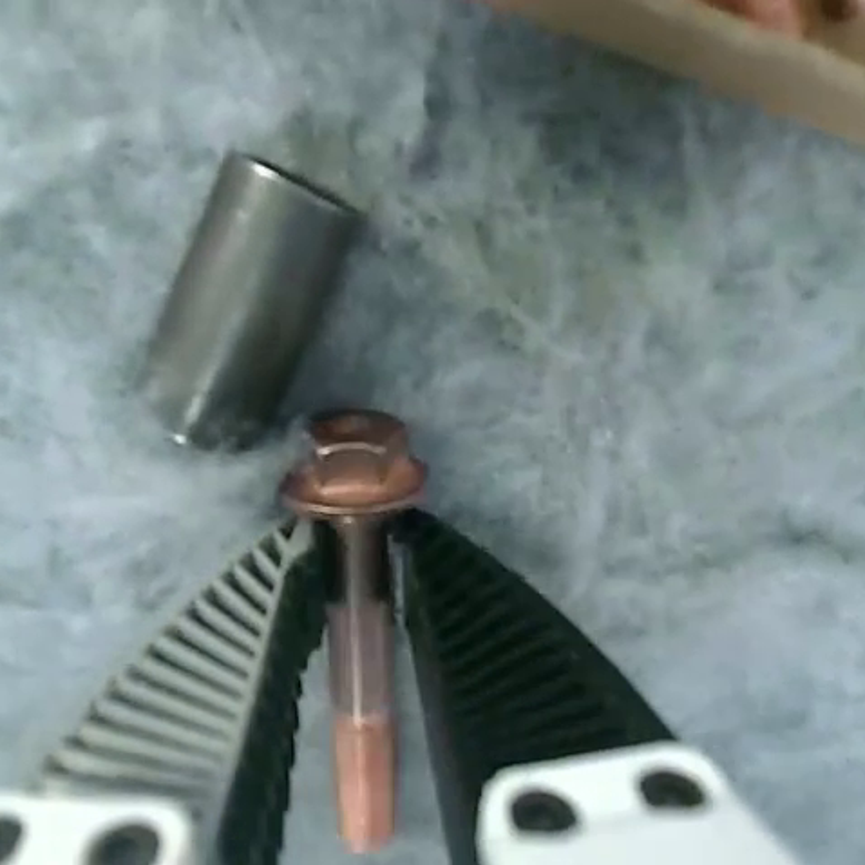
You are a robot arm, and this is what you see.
**the dark sleeve how wide
Report lengths in cm. Number only.**
2

**Measure how far the dark sleeve located at [248, 301] and the copper bolt located at [357, 614] are from each other. Report lengths in cm. Number only.**
5

**How long is the dark sleeve please? Report lengths in cm. Number only.**
4

**what is distance of the dark sleeve to the camera
Report lengths in cm. Number only.**
10

**How far does the camera sit from the copper bolt? Report lengths in cm. Number only.**
11

